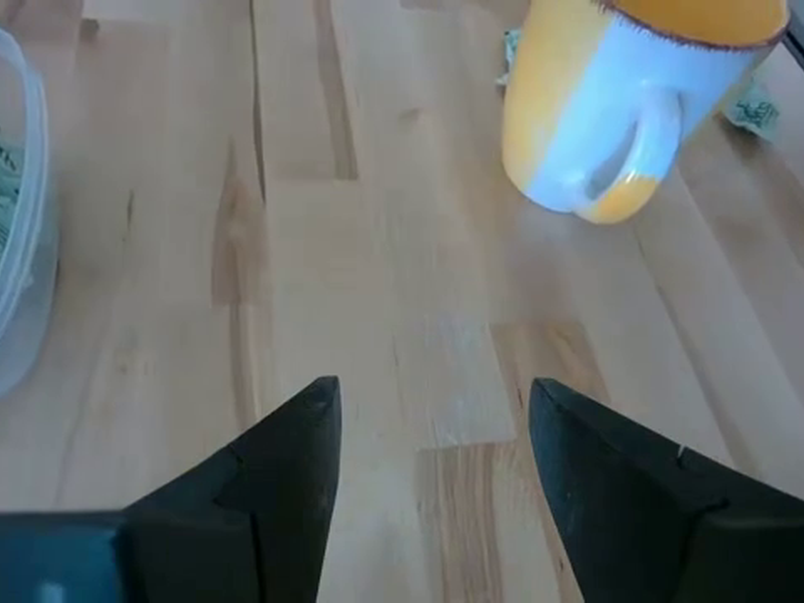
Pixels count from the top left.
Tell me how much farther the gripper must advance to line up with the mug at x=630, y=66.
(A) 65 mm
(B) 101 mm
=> B
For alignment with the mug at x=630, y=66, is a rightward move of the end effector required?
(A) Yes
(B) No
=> A
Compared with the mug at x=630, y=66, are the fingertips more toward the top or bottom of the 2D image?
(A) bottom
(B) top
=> A
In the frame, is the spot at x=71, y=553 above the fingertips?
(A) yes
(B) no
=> B
